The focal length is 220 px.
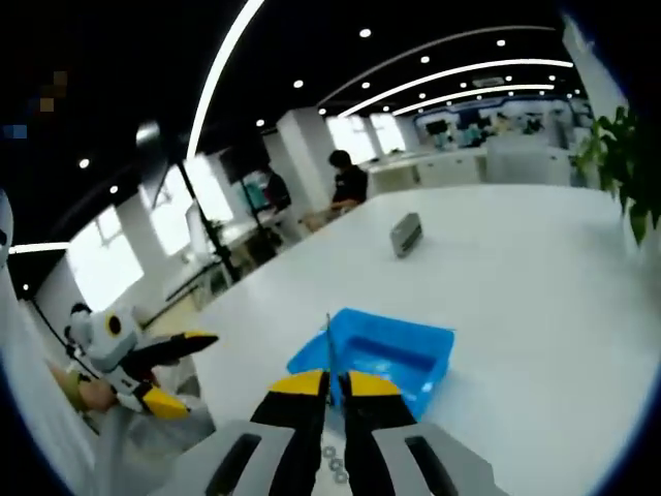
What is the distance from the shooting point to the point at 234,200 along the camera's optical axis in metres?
3.801

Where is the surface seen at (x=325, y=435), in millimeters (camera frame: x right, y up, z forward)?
(-9, -197, 194)

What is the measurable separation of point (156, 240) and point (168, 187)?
3.215 feet

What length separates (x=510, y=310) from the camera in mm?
237

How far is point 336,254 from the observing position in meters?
0.655

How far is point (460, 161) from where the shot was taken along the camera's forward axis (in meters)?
1.948

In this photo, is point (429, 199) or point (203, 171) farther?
point (203, 171)

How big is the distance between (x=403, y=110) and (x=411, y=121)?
1.349 ft

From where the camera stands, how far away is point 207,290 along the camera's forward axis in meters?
1.993

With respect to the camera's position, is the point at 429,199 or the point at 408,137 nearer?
the point at 429,199

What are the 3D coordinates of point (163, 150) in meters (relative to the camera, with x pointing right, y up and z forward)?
(-0.594, 0.396, 0.515)

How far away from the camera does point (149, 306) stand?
292.4cm

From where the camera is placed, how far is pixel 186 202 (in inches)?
126.83

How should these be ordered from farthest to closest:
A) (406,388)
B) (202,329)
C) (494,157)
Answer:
(494,157) → (202,329) → (406,388)

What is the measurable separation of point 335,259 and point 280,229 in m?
1.859

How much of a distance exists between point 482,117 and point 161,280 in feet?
23.974

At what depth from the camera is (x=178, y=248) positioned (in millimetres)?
3221

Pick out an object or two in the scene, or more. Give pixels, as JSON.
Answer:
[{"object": "tweezers", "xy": [328, 346]}]
